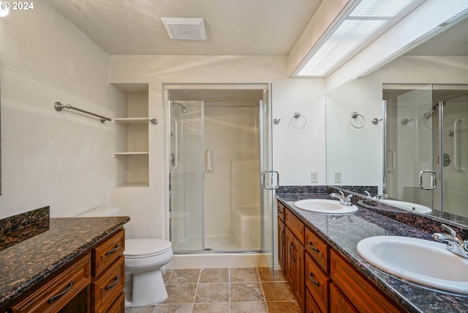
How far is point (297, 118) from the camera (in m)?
2.424
